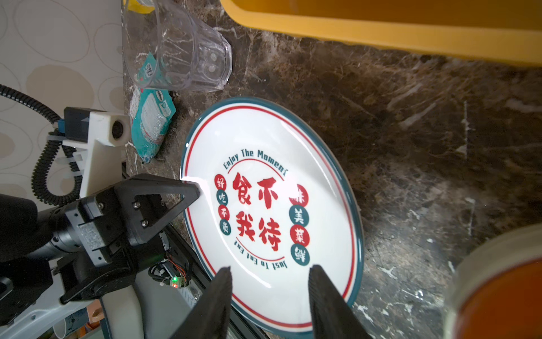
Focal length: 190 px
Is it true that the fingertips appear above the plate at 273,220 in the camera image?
no

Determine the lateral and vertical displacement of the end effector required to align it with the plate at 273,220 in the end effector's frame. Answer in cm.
right: 0.4 centimetres / down: 3.1 centimetres

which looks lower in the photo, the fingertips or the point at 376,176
the fingertips

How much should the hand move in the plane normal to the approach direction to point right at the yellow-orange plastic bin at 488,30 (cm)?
right: 7.4 centimetres / up: 9.8 centimetres

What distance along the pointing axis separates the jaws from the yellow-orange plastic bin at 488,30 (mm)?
about 14 millimetres

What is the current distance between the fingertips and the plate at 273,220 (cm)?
about 7.9 centimetres

